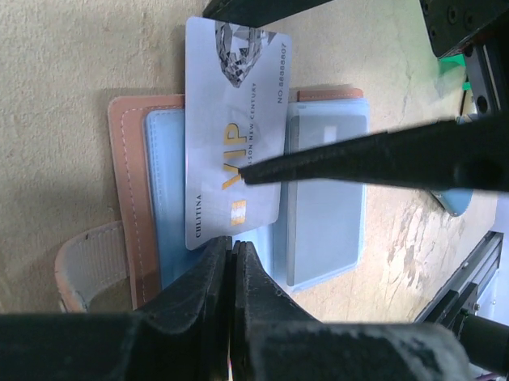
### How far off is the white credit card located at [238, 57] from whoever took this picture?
Approximately 13.2 centimeters.

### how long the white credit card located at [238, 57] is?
Approximately 8.3 centimeters.

